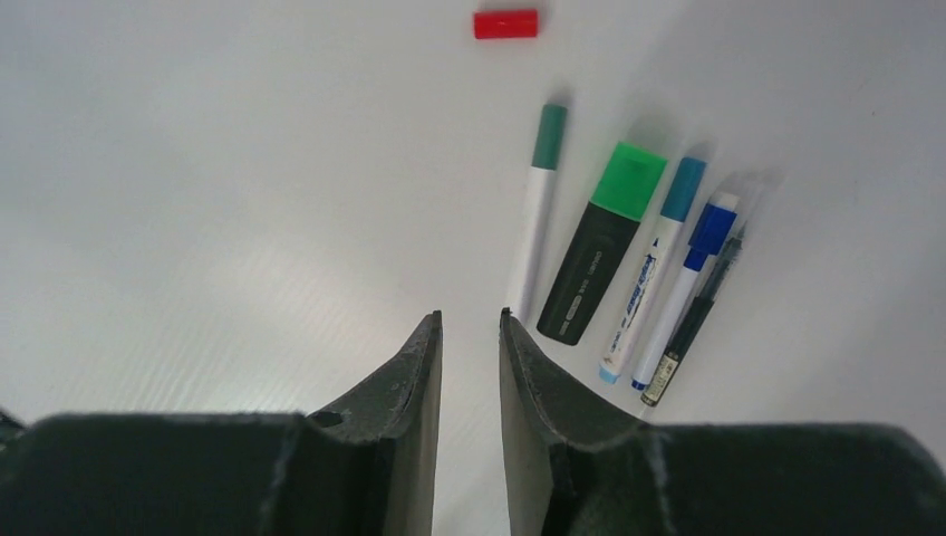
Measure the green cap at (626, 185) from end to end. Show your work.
Physical size ≈ 3.2 cm
Edge pixels: (614, 212), (643, 149)
Size in the image = √((643 − 614)² + (212 − 149)²) = 69 px
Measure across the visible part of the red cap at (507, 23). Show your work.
Physical size ≈ 3.0 cm
Edge pixels: (473, 25), (538, 23)
Size in the image = √((538 − 473)² + (25 − 23)²) = 65 px
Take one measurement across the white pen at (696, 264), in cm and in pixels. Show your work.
Physical size ≈ 11.2 cm
Edge pixels: (641, 390), (728, 193)
Size in the image = √((728 − 641)² + (390 − 193)²) = 215 px
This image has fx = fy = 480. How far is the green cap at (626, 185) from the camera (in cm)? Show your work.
Depth = focal length × physical size / size in the image = 480 × 3.2 / 69 = 22.3 cm
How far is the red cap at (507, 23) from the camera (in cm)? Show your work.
Depth = focal length × physical size / size in the image = 480 × 3.0 / 65 = 22.2 cm
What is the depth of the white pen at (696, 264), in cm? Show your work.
Depth = focal length × physical size / size in the image = 480 × 11.2 / 215 = 25.0 cm
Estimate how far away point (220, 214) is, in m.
0.266
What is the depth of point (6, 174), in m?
0.271
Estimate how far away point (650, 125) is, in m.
0.235
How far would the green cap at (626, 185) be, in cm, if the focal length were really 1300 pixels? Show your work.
Depth = focal length × physical size / size in the image = 1300 × 3.2 / 69 = 60.3 cm
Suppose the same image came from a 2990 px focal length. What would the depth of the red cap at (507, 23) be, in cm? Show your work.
Depth = focal length × physical size / size in the image = 2990 × 3.0 / 65 = 138.0 cm
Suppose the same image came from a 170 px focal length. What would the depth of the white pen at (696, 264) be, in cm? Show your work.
Depth = focal length × physical size / size in the image = 170 × 11.2 / 215 = 8.9 cm
